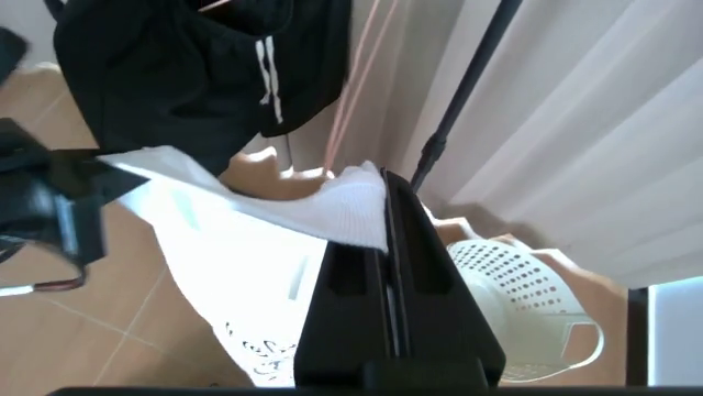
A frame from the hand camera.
Looking at this photo, what's the depth of the surface at x=508, y=72?
[a] 31 inches
[b] 18 inches
[c] 53 inches
[d] 10 inches
-> a
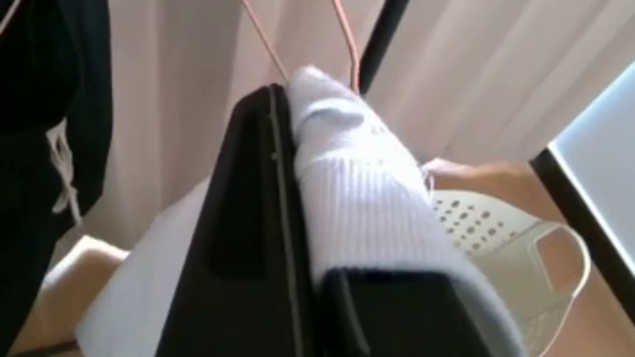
Looking at this photo, what's the depth of the surface at x=152, y=132?
[a] 85 inches
[b] 23 inches
[c] 44 inches
-> c
